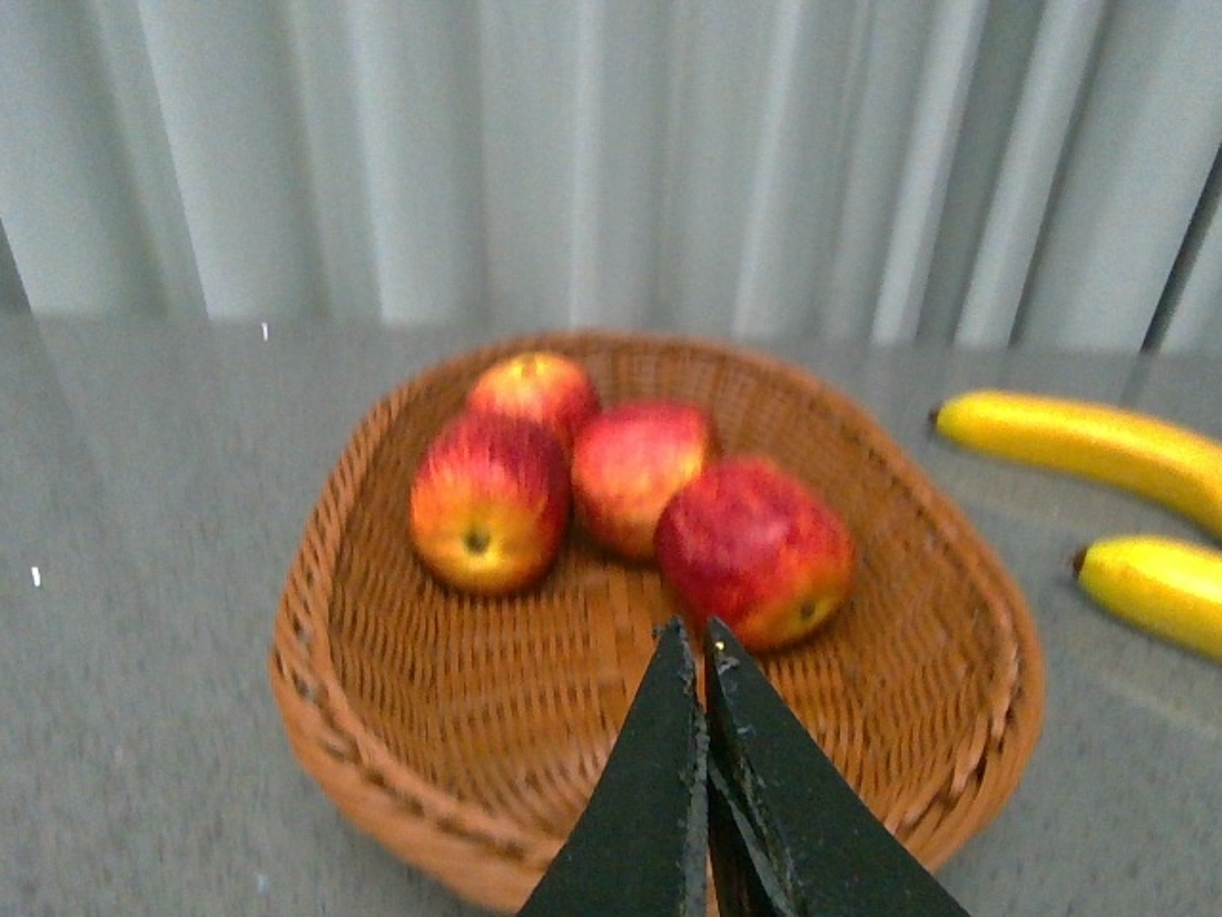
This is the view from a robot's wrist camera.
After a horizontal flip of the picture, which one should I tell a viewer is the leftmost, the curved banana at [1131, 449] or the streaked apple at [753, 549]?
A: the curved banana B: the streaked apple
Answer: A
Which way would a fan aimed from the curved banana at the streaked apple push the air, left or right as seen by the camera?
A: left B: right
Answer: A
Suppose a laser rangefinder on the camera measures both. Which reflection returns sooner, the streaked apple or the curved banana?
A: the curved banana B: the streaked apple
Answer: B
